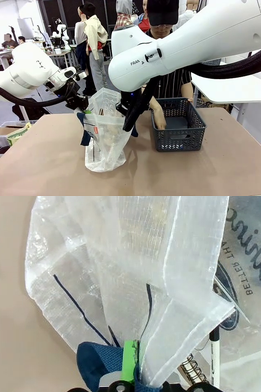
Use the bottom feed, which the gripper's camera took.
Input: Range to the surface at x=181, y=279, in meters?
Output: 0.113 meters
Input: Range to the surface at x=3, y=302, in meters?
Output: 0.287 meters
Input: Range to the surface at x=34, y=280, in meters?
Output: 0.294 meters
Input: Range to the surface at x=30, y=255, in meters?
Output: 0.288 meters
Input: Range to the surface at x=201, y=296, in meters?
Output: 0.105 meters
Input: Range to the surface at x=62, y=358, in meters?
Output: 0.315 meters
